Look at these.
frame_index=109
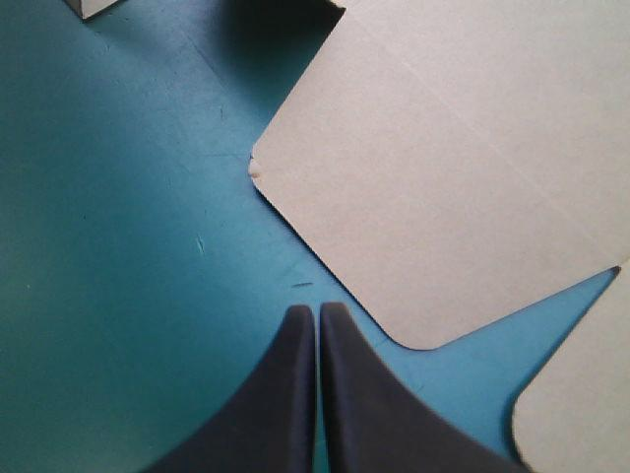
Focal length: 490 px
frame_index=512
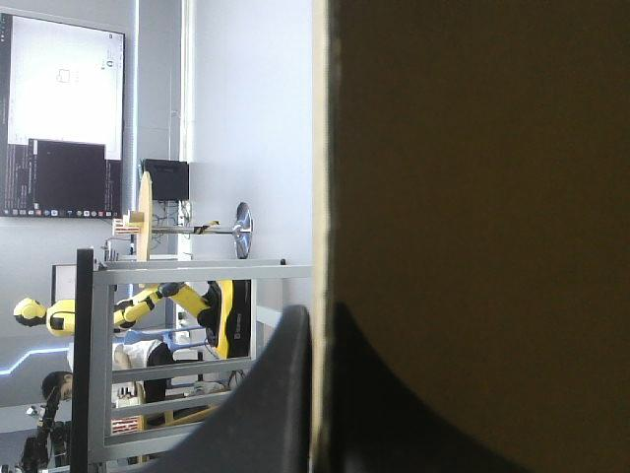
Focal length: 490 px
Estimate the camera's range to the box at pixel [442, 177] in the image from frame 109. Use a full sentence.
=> The distance between the camera and the box at pixel [442, 177] in the image from frame 109 comes out to 23.6 centimeters.
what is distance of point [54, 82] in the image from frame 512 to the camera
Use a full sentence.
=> Point [54, 82] in the image from frame 512 is at a depth of 587.4 centimeters.
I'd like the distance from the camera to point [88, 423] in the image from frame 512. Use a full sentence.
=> Seen from the camera, point [88, 423] in the image from frame 512 lies at a depth of 159.1 centimeters.
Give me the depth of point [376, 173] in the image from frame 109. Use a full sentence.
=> Seen from the camera, point [376, 173] in the image from frame 109 lies at a depth of 23.9 centimeters.
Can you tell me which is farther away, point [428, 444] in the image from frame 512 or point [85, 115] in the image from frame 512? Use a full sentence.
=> Measured from the camera, the farther of point [428, 444] in the image from frame 512 and point [85, 115] in the image from frame 512 is point [85, 115] in the image from frame 512.
